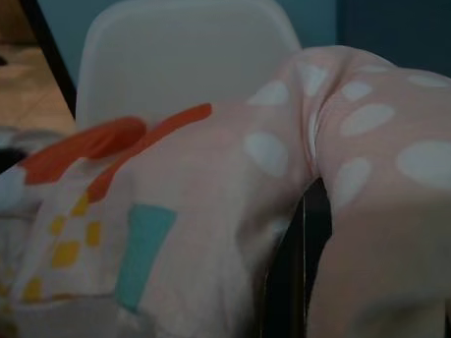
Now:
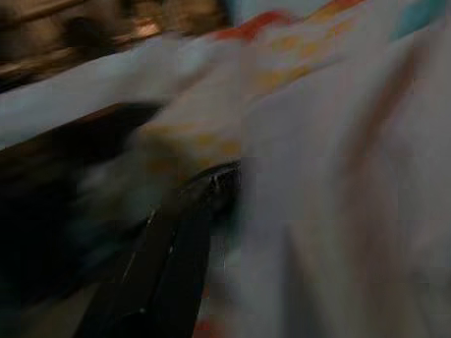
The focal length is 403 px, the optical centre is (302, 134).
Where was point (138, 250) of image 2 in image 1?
on the gripper
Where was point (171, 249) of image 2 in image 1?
on the gripper
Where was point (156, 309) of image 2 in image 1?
on the gripper
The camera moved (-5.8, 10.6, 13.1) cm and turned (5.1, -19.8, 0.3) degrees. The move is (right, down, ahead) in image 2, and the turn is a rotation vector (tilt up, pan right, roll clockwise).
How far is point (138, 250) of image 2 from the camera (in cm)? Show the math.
Match in image 1: it moves with the camera, so can't triangulate
Estimated depth ≈ 7.5 cm
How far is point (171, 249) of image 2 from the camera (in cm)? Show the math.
Match in image 1: it moves with the camera, so can't triangulate
Estimated depth ≈ 7.6 cm
